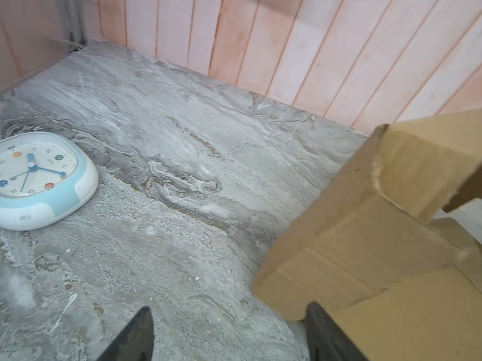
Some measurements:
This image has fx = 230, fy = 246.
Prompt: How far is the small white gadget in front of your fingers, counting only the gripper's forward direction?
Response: ~5.4 in

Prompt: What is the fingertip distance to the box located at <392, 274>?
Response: ~4.3 in

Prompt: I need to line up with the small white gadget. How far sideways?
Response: 7.3 in to the left

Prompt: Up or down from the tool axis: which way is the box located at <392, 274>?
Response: down

